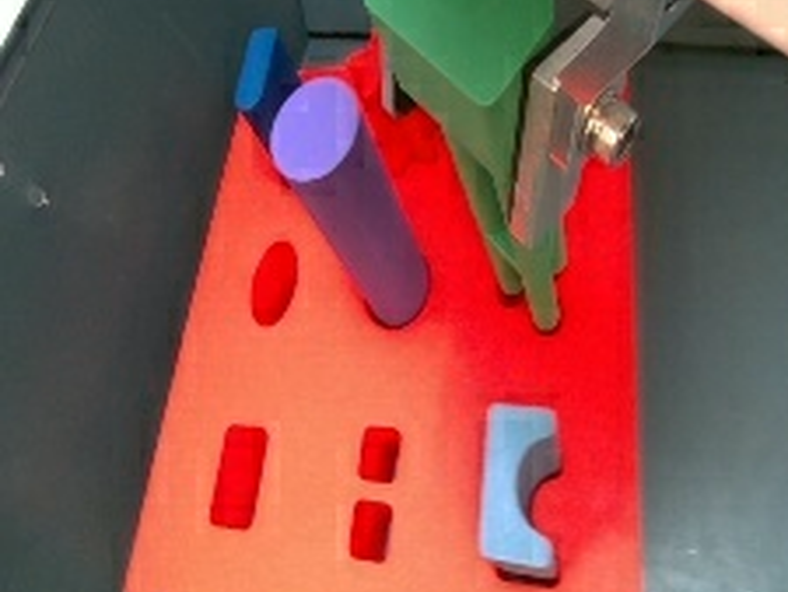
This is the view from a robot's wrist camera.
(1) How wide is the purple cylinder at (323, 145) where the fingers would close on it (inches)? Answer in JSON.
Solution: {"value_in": 1.2}
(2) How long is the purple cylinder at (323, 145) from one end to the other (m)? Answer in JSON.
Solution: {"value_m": 0.099}
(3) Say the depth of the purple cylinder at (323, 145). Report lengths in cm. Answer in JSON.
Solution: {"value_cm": 18.6}
